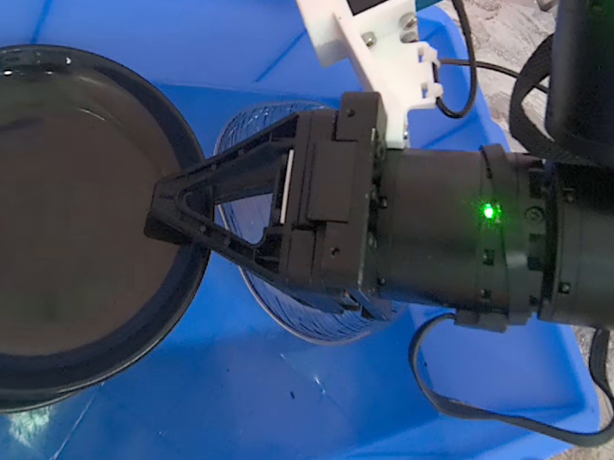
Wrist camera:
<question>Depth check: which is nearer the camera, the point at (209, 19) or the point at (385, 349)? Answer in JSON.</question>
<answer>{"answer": "point at (209, 19)"}</answer>
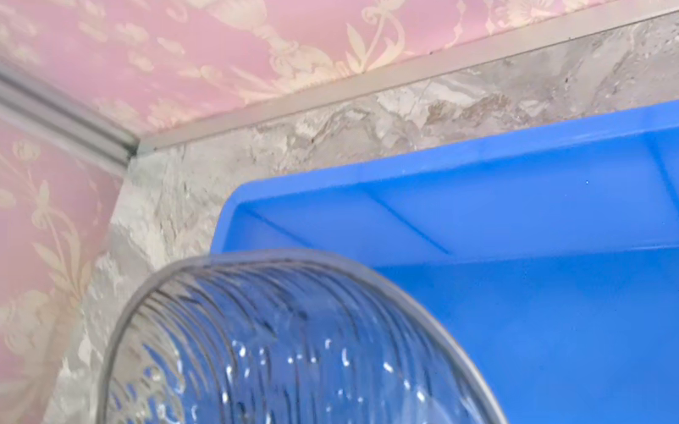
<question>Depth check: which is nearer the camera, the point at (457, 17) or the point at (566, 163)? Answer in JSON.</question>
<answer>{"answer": "point at (566, 163)"}</answer>
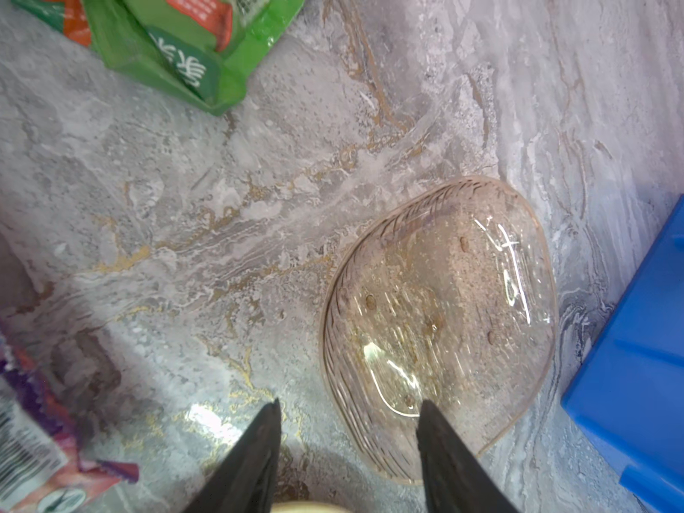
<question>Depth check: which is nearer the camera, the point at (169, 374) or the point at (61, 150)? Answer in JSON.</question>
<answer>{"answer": "point at (61, 150)"}</answer>
